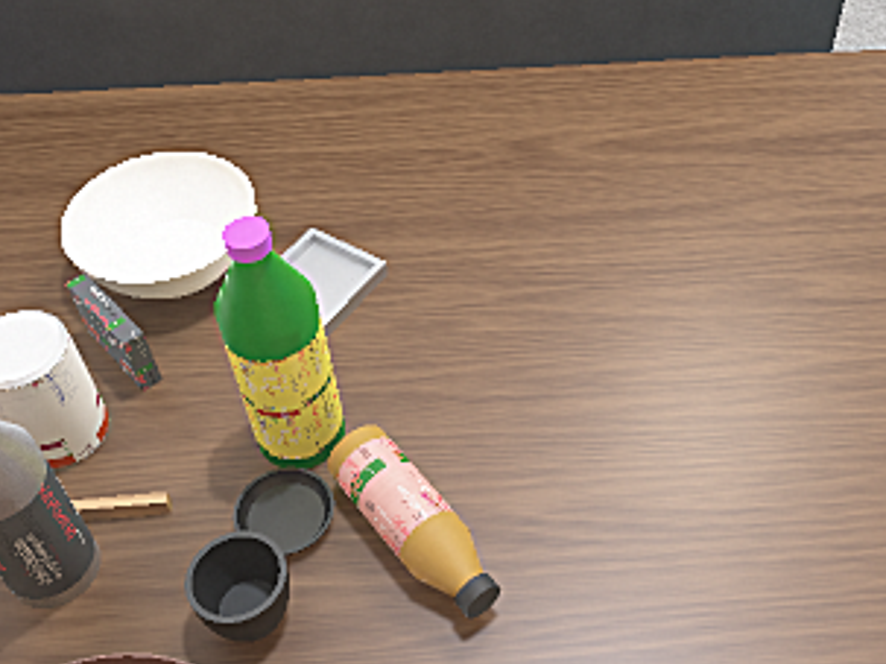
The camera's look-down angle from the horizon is 49 degrees.
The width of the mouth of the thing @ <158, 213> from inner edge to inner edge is 6.3 inches.
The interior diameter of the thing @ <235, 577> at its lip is 2.3 inches.
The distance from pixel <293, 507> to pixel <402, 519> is 4.1 inches.
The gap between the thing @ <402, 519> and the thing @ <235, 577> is 2.7 inches.
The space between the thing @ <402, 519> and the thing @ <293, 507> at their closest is 0.3 inches.
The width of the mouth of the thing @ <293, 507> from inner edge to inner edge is 2.7 inches.
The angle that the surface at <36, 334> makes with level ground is 0 degrees.
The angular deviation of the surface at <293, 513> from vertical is 90 degrees.
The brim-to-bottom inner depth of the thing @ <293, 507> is 0.4 inches.
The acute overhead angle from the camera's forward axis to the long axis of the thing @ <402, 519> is 32 degrees.
